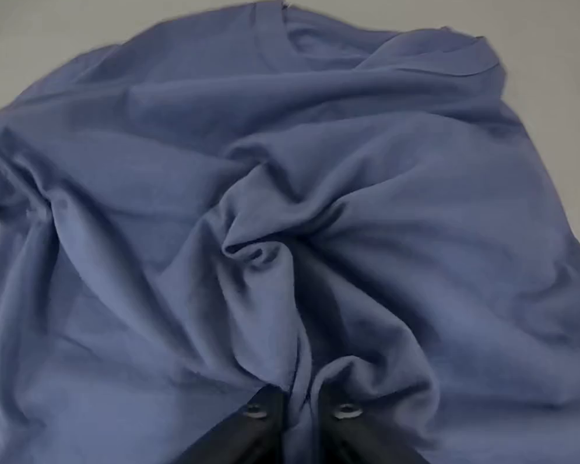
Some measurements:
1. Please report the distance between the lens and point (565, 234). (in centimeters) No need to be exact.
About 13 centimeters from the camera.
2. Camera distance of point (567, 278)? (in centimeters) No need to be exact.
12 centimeters or so.
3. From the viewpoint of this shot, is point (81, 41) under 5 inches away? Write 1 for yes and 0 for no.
0
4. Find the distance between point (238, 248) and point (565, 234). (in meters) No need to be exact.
Around 0.16 meters, point to point.
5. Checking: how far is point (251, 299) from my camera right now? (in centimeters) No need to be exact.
It's about 10 centimeters away.
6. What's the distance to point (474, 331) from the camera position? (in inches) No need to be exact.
Point (474, 331) sits about 4 inches away.
